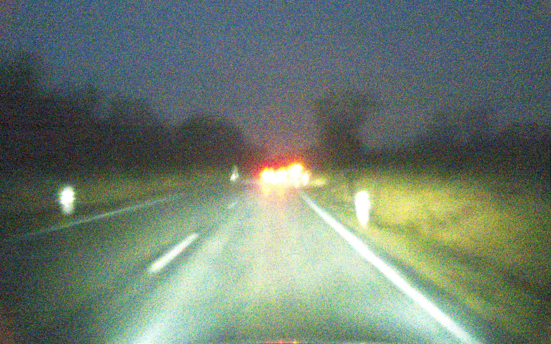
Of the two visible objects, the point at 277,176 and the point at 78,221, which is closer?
the point at 78,221

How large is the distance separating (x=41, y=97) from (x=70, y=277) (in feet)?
86.3

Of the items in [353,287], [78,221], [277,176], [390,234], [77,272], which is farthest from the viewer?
[277,176]

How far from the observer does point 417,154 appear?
28231 millimetres

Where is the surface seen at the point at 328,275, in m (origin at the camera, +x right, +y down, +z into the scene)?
(0.72, 1.49, 6.83)

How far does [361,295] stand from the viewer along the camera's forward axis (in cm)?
583

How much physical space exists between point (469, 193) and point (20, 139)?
18.8 metres

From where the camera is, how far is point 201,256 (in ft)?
26.3

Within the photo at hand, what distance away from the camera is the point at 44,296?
5576 millimetres

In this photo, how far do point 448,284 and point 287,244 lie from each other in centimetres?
396

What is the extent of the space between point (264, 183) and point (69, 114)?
66.6 ft

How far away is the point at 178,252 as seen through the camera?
8667 millimetres

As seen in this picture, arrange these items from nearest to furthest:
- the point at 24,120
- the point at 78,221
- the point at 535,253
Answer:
the point at 535,253, the point at 78,221, the point at 24,120

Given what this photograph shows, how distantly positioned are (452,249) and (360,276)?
436cm

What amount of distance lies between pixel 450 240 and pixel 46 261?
8.96 meters

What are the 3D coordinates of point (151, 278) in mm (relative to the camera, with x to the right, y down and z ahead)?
(-1813, 1474, 6539)

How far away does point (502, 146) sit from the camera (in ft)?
58.5

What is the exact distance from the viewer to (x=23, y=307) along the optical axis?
5.08 m

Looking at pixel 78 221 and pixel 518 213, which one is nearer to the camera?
pixel 518 213

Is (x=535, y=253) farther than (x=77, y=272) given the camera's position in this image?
Yes

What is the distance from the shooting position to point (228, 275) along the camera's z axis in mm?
6813

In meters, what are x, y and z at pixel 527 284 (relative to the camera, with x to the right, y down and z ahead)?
(3.72, 1.65, 6.97)

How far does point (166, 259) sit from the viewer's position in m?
7.77
